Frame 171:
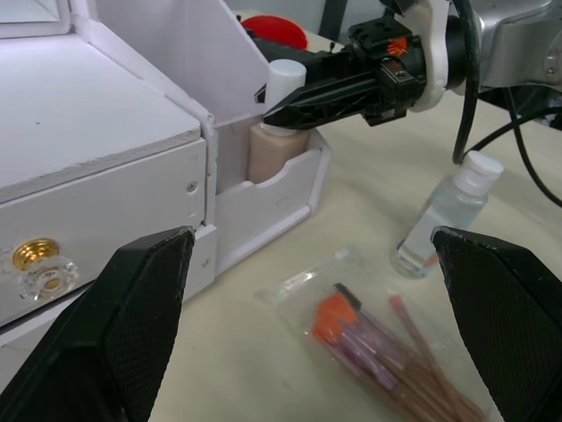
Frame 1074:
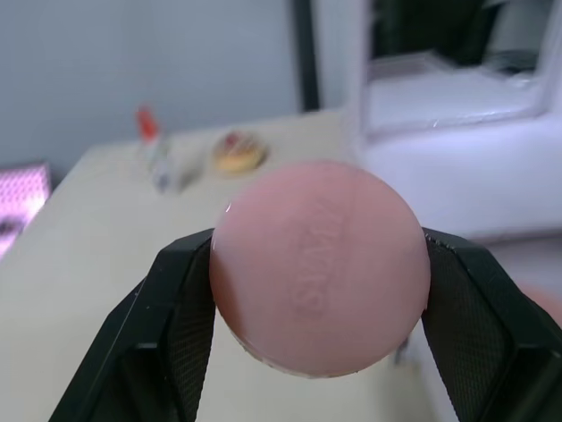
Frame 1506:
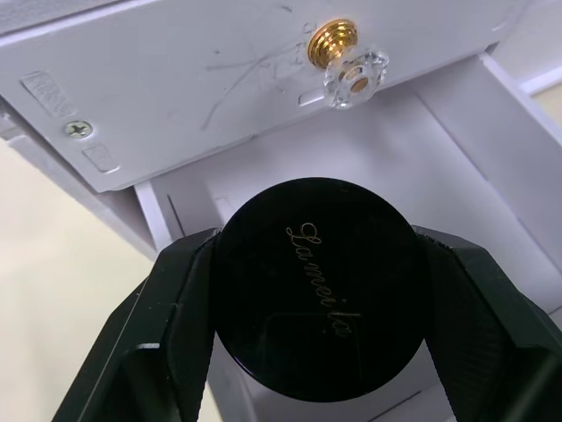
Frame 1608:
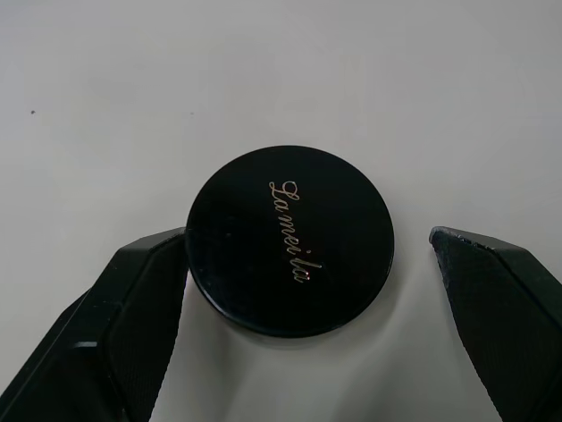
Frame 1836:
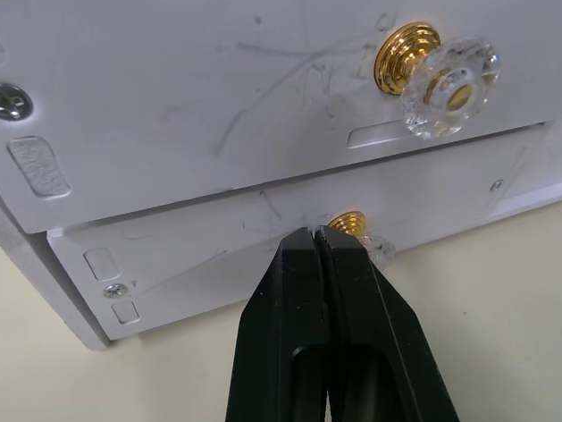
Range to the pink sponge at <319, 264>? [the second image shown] About 8.5 cm.
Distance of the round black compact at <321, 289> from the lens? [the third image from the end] The depth is 7.8 cm.
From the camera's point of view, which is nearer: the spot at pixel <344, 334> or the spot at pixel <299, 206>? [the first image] That's the spot at pixel <344, 334>.
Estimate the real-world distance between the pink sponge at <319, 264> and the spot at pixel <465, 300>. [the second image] I get 3.2 cm.
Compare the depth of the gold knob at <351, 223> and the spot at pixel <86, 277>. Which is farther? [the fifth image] The gold knob at <351, 223> is further.
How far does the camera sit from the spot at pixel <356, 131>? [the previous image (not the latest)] It's 13.5 cm away.
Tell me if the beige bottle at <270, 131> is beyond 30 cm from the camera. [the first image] No.
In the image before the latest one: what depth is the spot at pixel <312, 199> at 8.8 cm.
